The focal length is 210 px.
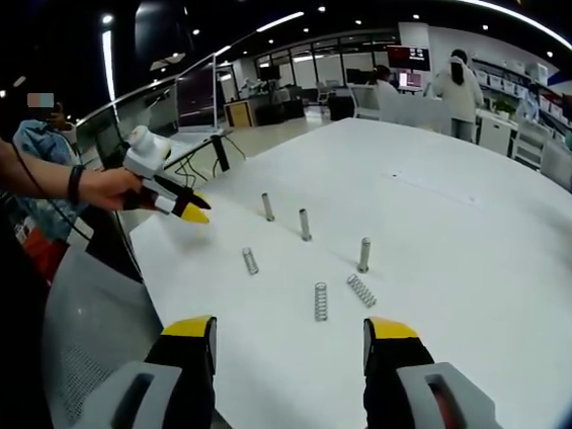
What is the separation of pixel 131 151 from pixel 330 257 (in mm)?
360

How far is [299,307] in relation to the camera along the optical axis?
25.9 cm

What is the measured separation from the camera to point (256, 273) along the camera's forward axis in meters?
0.319

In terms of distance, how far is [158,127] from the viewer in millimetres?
4764

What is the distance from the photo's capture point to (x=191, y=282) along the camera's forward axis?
32.1cm

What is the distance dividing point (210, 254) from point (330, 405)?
1.032 ft

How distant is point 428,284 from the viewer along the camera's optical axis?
0.240m

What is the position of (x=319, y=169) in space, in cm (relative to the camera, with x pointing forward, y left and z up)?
(58.1, -9.2, 12.5)

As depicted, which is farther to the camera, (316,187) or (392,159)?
(392,159)

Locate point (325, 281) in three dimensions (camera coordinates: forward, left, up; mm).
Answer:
(286, -55, -94)

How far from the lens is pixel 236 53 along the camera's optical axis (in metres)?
4.745

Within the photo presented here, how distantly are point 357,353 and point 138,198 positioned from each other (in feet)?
1.297

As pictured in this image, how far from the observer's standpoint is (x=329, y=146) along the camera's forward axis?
2.393ft

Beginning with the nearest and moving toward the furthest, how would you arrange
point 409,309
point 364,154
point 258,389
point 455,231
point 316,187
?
point 258,389 < point 409,309 < point 455,231 < point 316,187 < point 364,154

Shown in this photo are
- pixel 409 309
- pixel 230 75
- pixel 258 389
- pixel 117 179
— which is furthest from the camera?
pixel 230 75

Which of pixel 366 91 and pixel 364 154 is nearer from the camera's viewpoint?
pixel 364 154

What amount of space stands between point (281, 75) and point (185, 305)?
6318 mm

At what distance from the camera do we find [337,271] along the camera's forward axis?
11.64 inches

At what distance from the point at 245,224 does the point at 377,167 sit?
0.383 metres

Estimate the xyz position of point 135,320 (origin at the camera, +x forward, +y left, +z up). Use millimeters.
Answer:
(249, 242, -164)

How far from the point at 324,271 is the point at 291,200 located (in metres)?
0.210

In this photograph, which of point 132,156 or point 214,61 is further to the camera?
point 214,61

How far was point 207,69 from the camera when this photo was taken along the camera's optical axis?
48.4 centimetres
